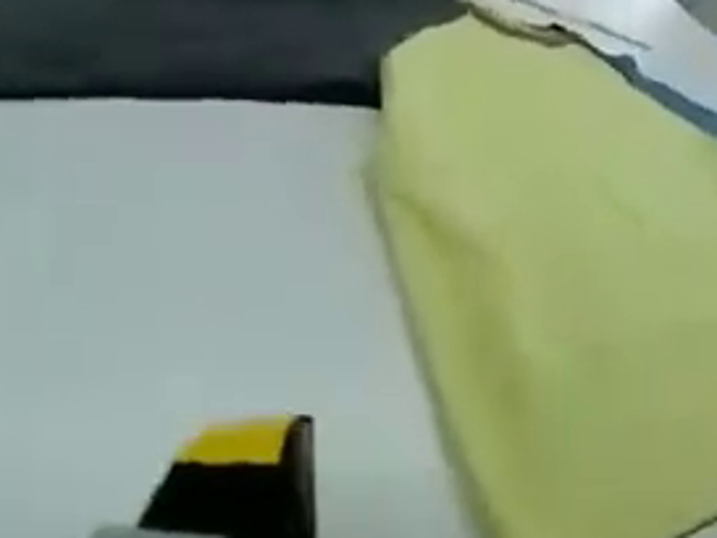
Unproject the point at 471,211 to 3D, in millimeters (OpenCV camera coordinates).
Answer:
(50, -26, 241)

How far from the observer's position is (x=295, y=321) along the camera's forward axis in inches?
7.31

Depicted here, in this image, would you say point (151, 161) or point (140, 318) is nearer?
point (140, 318)

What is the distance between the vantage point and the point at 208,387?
16.1 cm

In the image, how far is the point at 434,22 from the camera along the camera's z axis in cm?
38.0

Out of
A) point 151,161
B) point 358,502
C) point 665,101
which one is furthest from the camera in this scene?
point 665,101

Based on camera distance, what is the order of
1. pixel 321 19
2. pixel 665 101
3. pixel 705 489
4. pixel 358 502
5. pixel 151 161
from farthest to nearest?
pixel 665 101, pixel 321 19, pixel 151 161, pixel 705 489, pixel 358 502

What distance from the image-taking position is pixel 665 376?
20.7cm

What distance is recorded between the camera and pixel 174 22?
0.920 feet

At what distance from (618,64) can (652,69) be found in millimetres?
97

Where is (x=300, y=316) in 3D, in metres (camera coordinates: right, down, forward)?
(-0.020, 0.016, 0.188)

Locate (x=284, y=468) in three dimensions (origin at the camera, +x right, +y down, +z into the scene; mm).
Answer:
(-17, 38, 103)

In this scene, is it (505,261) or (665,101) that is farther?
(665,101)

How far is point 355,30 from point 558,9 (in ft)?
1.119

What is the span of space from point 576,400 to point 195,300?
5.44 inches

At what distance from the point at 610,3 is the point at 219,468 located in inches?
32.59

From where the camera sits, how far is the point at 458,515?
0.499 feet

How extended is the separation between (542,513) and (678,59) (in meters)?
0.681

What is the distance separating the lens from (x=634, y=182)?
0.312 metres

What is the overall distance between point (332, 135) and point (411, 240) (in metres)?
0.071

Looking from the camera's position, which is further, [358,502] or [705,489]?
[705,489]

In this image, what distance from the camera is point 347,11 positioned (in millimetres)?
347

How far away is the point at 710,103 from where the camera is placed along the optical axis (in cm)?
51.3
